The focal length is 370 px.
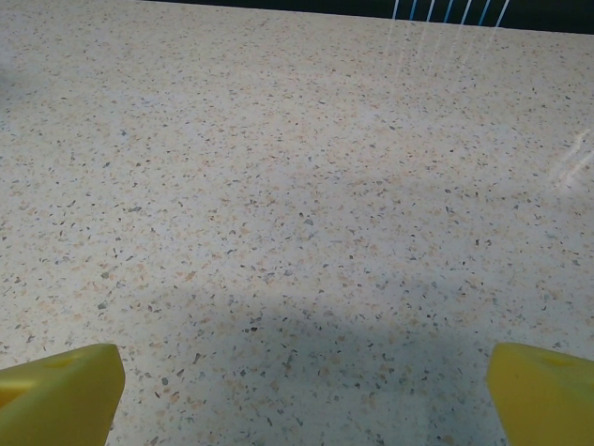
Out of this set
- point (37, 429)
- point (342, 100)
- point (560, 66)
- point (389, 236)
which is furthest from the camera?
point (560, 66)

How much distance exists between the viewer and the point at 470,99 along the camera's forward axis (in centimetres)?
29.0

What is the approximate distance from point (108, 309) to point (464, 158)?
232mm

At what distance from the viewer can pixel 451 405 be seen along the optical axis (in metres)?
0.151

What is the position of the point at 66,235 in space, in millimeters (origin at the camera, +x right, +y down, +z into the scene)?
(-127, 7, 202)

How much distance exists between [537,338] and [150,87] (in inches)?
12.08

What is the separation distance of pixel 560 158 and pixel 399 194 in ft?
0.408

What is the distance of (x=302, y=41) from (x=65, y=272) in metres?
0.280

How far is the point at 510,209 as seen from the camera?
219mm

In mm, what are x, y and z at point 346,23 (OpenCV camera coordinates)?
(50, -201, 370)

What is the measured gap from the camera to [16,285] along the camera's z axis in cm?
18.2

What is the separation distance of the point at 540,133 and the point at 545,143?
0.40 inches

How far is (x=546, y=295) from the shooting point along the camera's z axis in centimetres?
18.4

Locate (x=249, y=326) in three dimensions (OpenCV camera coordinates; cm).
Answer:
(-2.2, 4.8, 17.2)

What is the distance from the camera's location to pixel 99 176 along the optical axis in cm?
23.0

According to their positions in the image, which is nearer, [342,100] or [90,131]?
[90,131]

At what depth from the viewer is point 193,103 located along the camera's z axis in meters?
0.280

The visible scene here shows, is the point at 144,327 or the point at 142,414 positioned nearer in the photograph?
the point at 142,414

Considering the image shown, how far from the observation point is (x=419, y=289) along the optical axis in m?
0.185

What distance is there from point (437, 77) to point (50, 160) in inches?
11.85

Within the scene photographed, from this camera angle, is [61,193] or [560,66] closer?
[61,193]

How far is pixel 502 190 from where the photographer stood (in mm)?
229

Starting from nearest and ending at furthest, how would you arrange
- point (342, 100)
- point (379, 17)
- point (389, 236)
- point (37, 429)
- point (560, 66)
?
point (37, 429) < point (389, 236) < point (342, 100) < point (560, 66) < point (379, 17)
